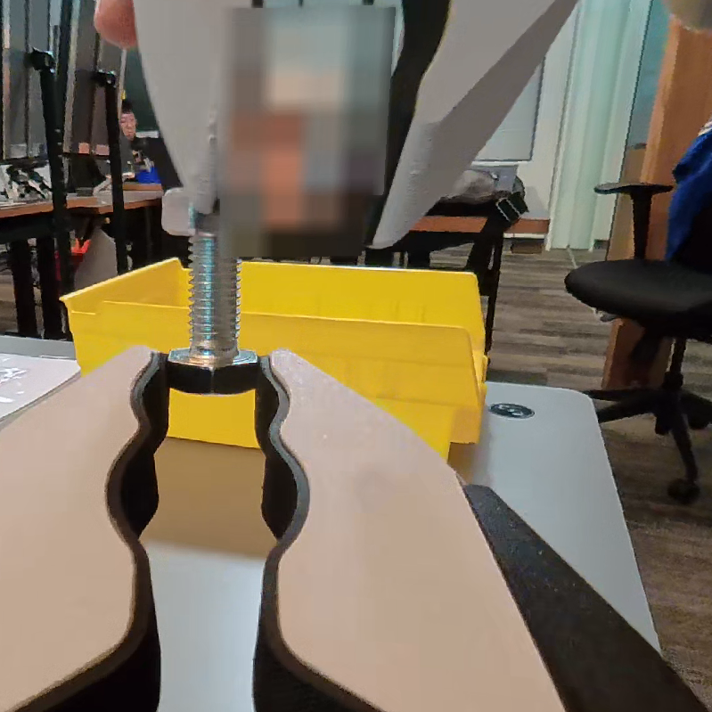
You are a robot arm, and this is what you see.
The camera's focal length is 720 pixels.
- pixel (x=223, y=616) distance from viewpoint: 13 inches
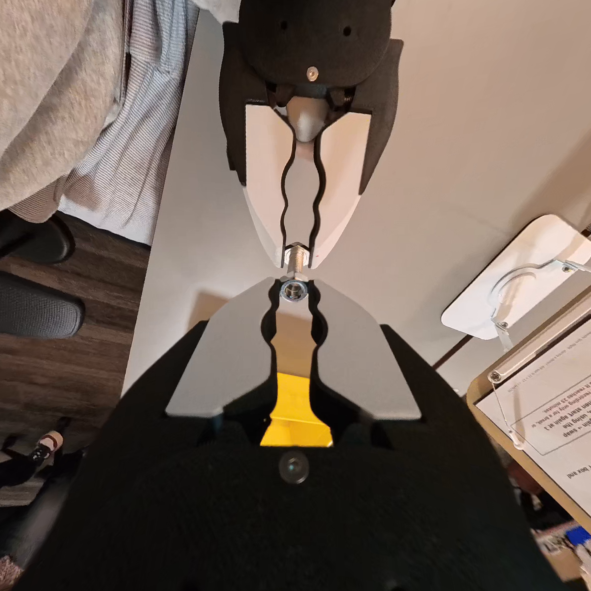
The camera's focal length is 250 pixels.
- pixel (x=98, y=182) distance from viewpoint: 13 inches
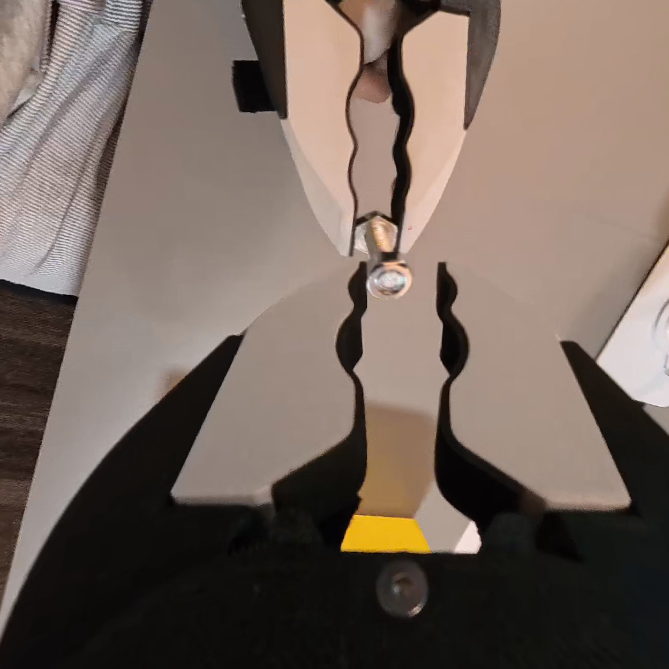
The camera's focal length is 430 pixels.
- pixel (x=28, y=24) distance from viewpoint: 11 inches
